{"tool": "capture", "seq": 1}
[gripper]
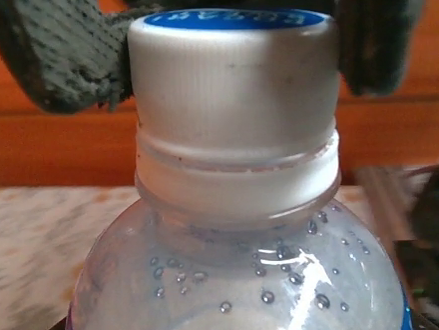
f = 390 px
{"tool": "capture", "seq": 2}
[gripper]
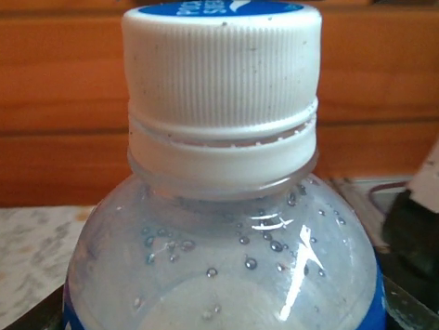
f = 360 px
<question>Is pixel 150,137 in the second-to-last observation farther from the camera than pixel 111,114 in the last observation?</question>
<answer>No</answer>
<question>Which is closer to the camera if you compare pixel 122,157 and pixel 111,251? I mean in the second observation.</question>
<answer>Pixel 111,251</answer>
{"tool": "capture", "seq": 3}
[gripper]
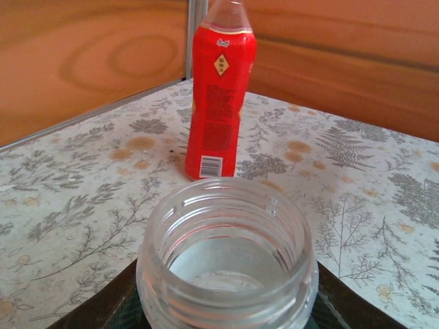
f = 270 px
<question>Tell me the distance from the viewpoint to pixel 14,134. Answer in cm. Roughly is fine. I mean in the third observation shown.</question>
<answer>~39 centimeters</answer>
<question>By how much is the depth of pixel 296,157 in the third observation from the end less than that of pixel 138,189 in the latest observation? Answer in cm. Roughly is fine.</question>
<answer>25 centimeters</answer>
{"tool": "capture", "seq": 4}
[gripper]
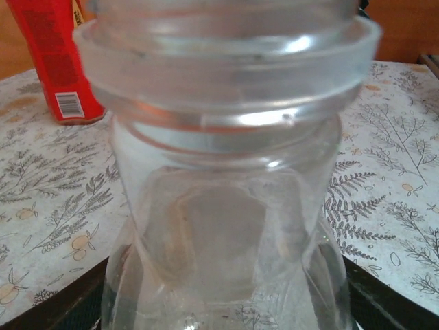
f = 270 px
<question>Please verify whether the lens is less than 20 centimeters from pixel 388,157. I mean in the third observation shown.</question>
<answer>No</answer>
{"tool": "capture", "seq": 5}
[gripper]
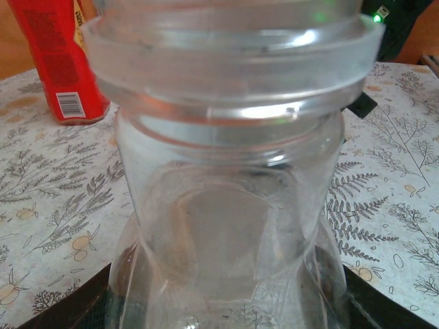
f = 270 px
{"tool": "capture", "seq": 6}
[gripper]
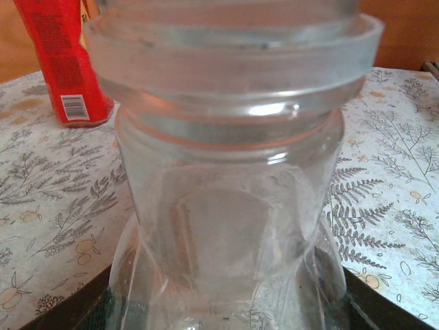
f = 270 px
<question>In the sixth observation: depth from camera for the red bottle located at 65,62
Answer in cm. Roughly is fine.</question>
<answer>~28 centimeters</answer>
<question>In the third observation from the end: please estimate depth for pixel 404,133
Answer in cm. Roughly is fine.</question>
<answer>~30 centimeters</answer>
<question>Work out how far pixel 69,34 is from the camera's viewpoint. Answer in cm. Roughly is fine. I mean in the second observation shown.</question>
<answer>~58 centimeters</answer>
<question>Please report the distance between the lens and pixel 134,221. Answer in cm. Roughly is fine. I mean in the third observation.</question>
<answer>~27 centimeters</answer>
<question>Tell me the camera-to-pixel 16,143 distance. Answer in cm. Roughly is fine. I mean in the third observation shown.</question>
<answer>~37 centimeters</answer>
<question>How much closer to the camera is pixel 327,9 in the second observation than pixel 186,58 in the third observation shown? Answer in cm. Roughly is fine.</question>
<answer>14 centimeters</answer>
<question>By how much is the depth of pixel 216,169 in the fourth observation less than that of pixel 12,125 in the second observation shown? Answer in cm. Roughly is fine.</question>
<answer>40 centimeters</answer>
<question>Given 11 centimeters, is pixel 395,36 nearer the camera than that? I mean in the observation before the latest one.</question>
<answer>No</answer>
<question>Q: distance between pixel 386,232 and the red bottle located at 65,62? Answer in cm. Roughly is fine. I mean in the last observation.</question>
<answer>~34 centimeters</answer>
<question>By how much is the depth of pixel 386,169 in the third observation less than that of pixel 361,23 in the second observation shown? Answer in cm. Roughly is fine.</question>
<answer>19 centimeters</answer>
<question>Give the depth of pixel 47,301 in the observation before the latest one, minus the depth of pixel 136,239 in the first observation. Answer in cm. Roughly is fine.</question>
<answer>8 centimeters</answer>
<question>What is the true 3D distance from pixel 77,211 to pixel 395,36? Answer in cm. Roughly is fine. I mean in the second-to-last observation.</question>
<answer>~26 centimeters</answer>
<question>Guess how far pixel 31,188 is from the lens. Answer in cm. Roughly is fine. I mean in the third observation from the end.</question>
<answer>~23 centimeters</answer>
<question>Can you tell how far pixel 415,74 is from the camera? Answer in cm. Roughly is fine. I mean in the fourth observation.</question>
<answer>~45 centimeters</answer>
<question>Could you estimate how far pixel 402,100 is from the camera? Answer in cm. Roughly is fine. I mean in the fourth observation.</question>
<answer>~37 centimeters</answer>
